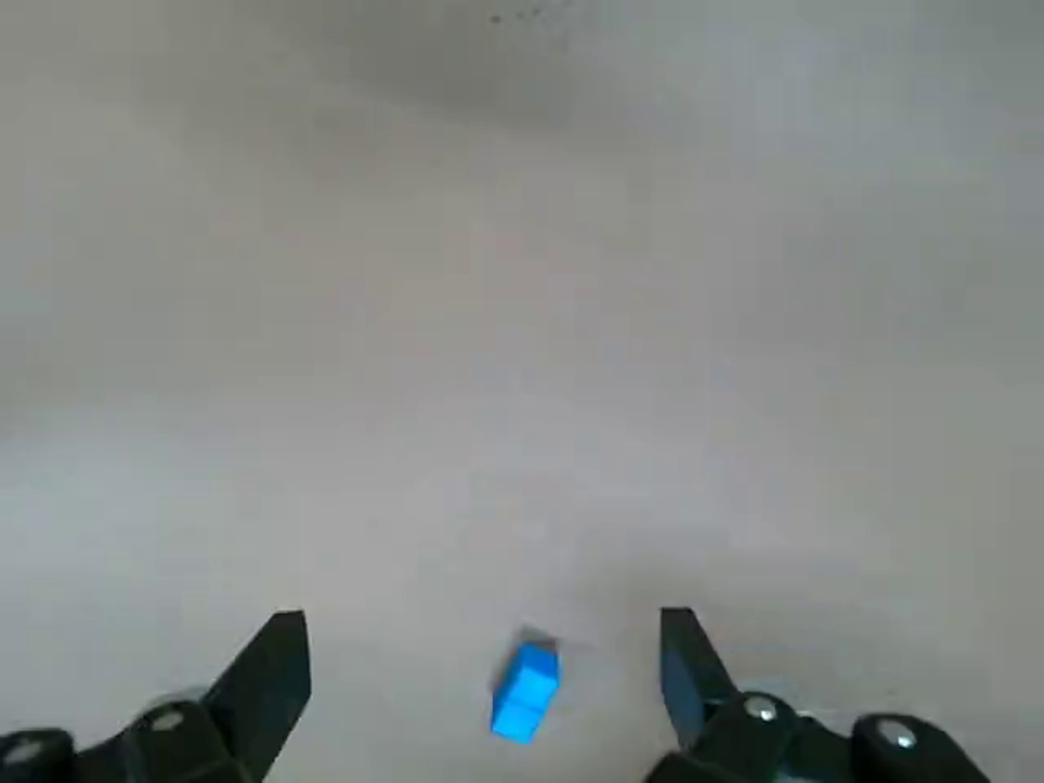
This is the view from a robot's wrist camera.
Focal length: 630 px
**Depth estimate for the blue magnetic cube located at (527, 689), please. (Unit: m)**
Roughly 0.297 m.

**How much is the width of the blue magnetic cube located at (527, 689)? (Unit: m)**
Roughly 0.025 m.

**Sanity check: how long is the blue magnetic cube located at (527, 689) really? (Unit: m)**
Roughly 0.045 m.

